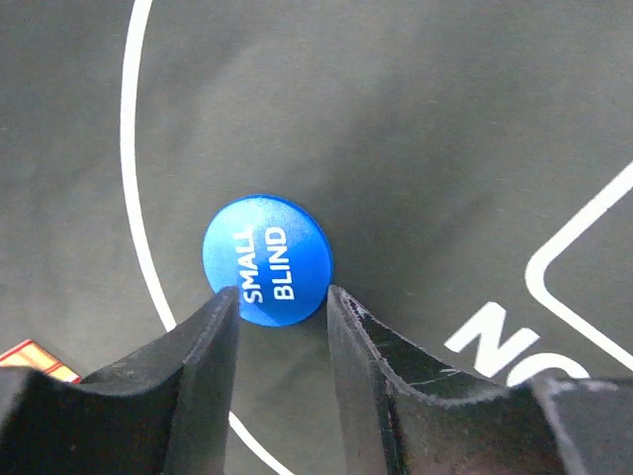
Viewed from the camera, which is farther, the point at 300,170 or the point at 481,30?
the point at 300,170

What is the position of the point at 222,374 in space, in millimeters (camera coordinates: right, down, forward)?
(-24, 34, 105)

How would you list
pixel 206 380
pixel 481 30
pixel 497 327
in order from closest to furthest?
pixel 206 380 → pixel 481 30 → pixel 497 327

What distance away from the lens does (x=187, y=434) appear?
6.9 cm

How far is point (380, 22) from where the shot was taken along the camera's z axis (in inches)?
4.91

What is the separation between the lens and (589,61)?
0.115 metres

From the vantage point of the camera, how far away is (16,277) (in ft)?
0.639

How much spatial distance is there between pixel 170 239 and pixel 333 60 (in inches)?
3.51

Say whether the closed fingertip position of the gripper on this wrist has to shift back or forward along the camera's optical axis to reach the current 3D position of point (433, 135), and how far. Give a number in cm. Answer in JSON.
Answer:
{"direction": "back", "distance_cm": 1.8}

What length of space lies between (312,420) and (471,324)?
2.93 inches

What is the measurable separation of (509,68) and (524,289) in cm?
6.5

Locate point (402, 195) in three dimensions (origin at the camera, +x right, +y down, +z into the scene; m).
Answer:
(0.026, -0.013, 0.137)

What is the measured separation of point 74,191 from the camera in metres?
0.171

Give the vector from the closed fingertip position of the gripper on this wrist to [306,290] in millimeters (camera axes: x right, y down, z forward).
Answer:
(9, -10, 1)

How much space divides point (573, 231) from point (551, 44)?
2.02 inches

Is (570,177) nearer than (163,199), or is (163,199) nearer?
(570,177)

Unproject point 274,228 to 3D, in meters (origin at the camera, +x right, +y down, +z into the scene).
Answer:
(-0.015, -0.003, 0.146)

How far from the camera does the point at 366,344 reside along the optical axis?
0.093m

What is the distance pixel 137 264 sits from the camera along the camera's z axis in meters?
0.173

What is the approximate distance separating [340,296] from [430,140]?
2.11 inches

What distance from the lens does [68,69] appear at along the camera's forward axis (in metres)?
0.156

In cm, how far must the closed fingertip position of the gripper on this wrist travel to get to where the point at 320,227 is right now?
3.5

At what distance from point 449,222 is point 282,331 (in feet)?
0.239

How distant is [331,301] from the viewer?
134mm

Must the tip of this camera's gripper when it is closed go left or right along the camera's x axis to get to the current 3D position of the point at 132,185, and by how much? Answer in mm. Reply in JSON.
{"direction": "left", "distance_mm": 59}

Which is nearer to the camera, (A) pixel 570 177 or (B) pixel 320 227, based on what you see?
(A) pixel 570 177

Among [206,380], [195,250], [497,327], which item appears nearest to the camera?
[206,380]
